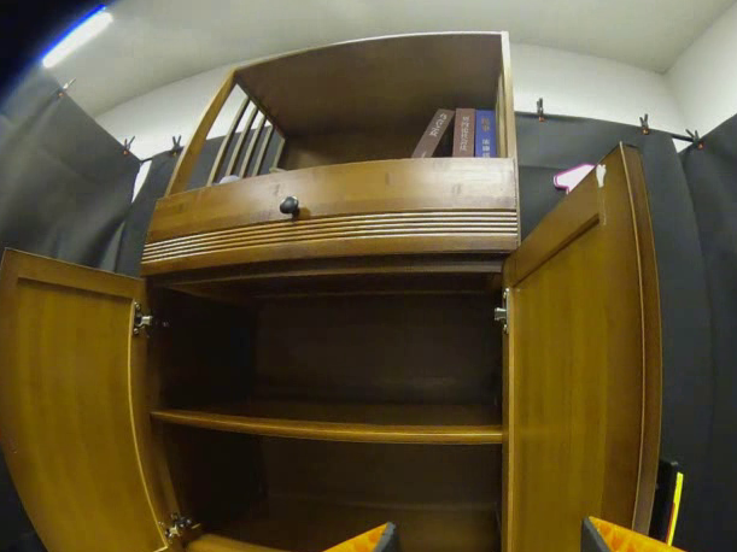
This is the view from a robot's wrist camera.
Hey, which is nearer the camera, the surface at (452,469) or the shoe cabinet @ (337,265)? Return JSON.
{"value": "shoe cabinet @ (337,265)"}

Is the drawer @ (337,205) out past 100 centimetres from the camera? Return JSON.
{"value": false}

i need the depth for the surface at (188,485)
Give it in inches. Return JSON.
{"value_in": 22.3}

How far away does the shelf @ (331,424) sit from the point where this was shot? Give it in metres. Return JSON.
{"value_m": 0.481}

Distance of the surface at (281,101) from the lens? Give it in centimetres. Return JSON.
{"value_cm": 91.7}

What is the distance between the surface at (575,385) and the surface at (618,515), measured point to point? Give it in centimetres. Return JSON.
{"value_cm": 10.1}

